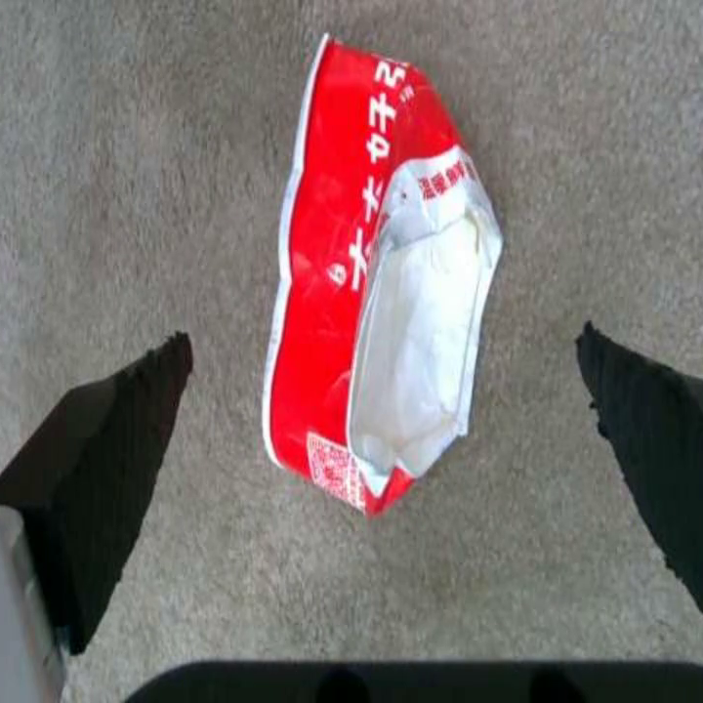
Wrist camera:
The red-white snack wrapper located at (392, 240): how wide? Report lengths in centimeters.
10.0 cm or so.
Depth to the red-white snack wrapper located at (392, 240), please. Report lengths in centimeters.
I'd estimate 16.4 cm.
